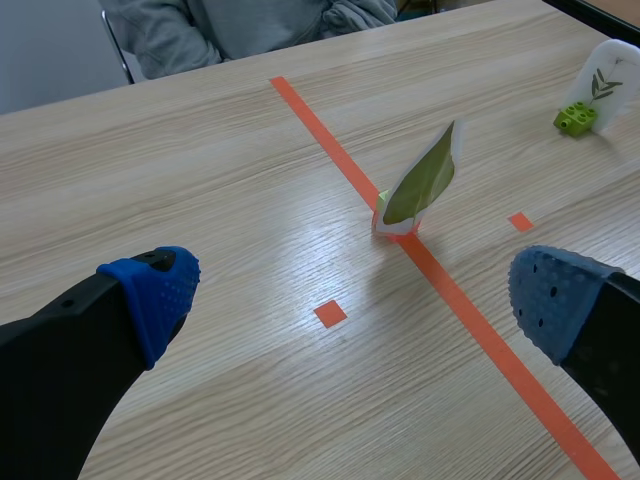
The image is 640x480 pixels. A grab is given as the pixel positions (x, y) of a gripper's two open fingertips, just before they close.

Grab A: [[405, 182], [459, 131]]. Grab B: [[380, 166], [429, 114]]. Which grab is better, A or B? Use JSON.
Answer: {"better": "A", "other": "misses"}

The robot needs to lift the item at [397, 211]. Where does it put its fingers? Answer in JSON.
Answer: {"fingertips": [[394, 142], [476, 181]]}

